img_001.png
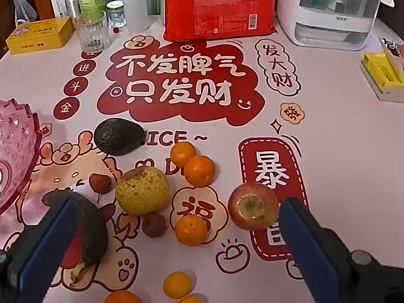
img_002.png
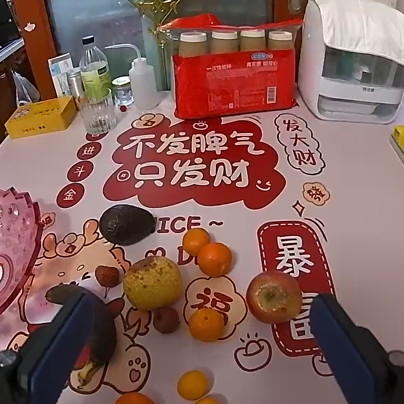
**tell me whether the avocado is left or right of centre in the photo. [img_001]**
left

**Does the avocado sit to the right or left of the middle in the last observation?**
left

